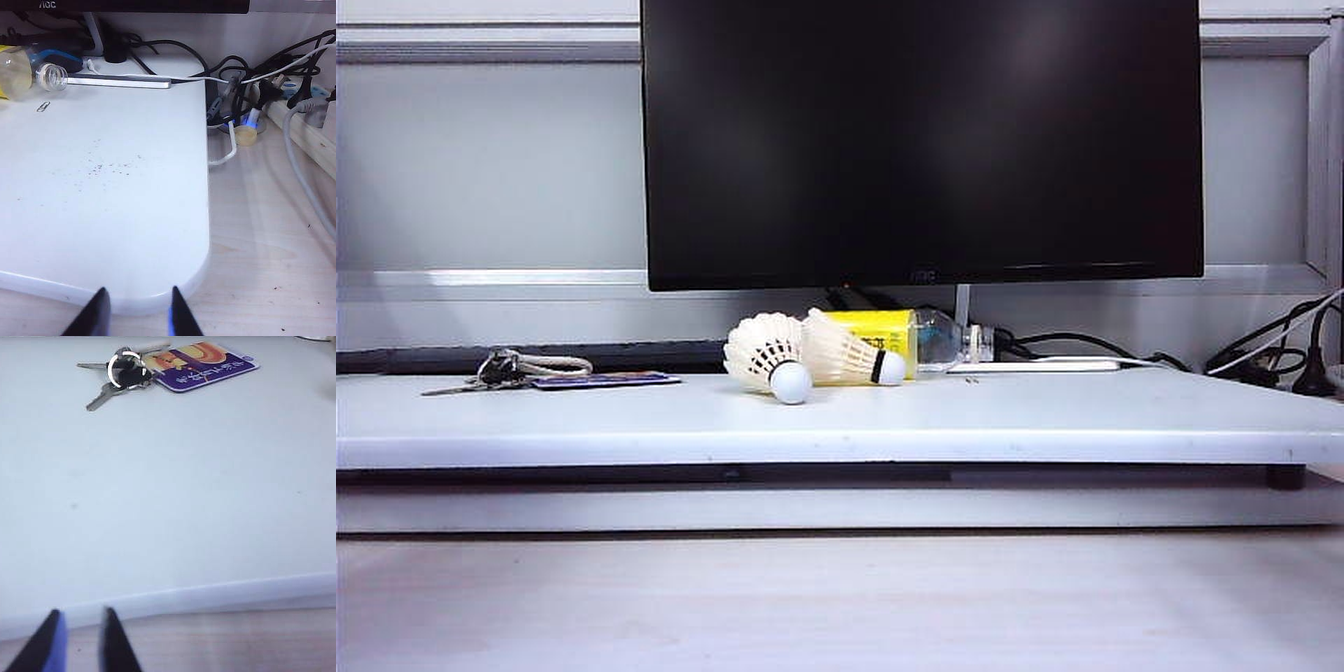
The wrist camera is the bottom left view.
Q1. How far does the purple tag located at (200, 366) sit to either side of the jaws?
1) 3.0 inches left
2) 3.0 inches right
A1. 2

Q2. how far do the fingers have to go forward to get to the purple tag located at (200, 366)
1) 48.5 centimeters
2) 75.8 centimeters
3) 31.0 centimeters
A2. 3

